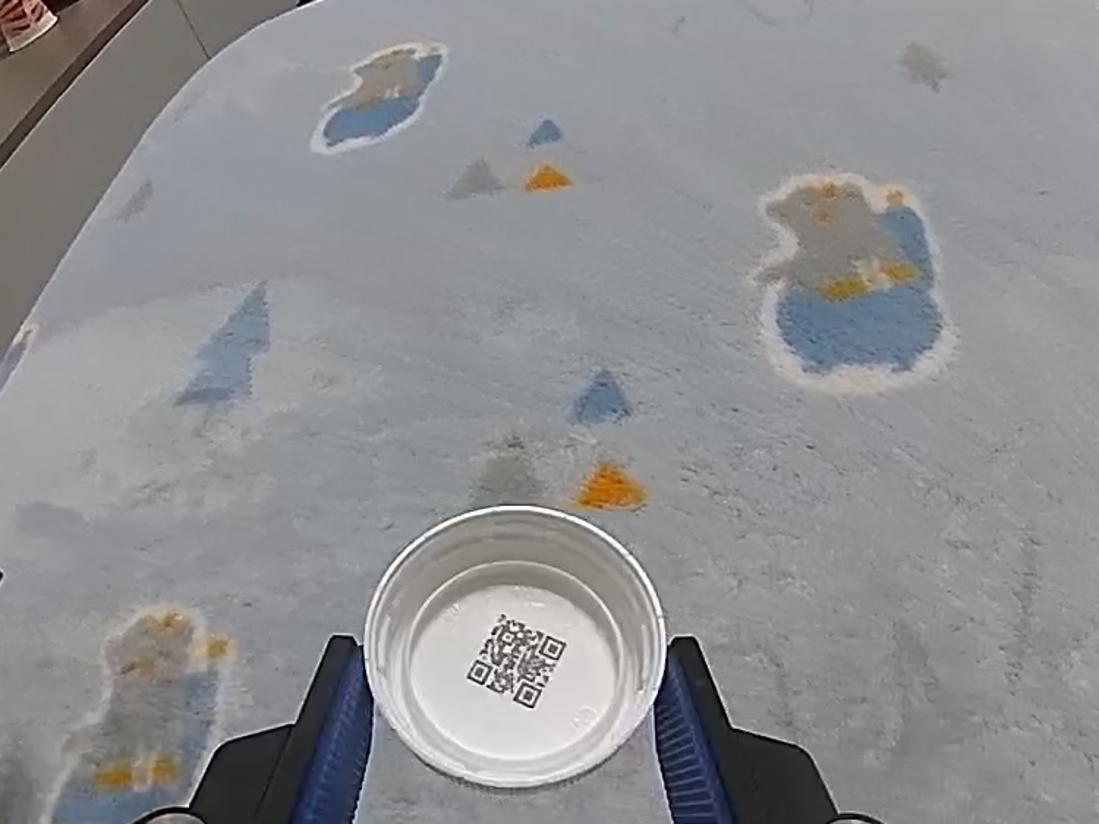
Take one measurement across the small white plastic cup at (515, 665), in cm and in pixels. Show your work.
True size ~ 4.0 cm
Endpoints: (515, 506), (515, 789)
Size in the image = 789 - 506 = 283 px
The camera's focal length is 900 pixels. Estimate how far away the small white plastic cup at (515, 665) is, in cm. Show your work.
Depth = focal length * true size / size in the image = 900 * 4.0 / 283 = 12.7 cm
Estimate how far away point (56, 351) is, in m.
0.336
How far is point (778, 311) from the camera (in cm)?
23.7
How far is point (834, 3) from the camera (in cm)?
32.6
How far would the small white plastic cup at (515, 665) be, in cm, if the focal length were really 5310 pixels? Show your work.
Depth = focal length * true size / size in the image = 5310 * 4.0 / 283 = 75.1 cm
